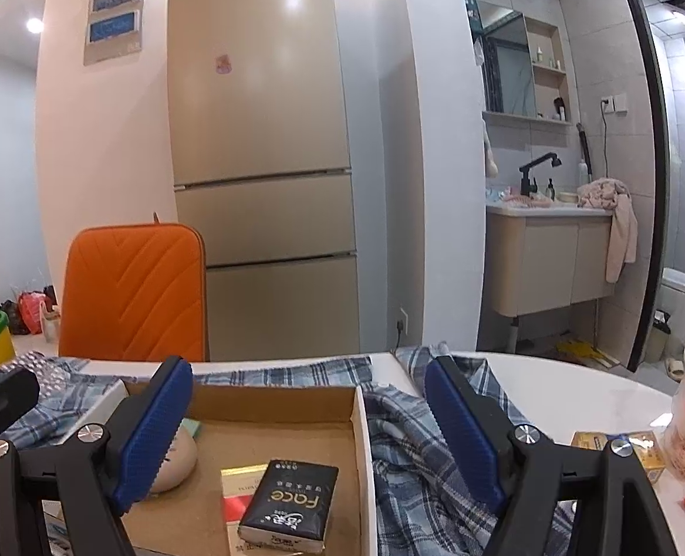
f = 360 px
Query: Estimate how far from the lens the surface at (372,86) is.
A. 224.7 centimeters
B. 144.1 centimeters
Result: B
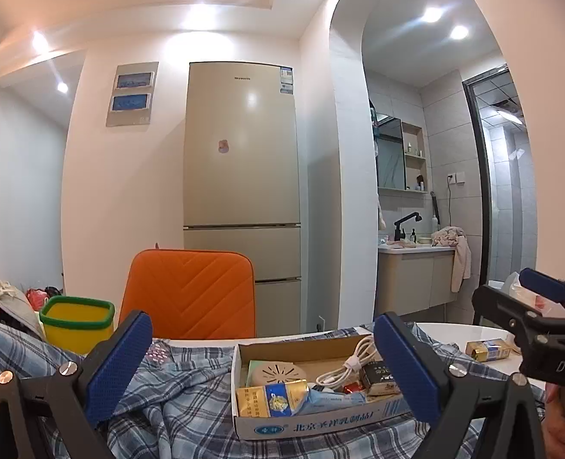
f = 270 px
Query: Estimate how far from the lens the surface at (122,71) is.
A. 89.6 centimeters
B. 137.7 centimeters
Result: B
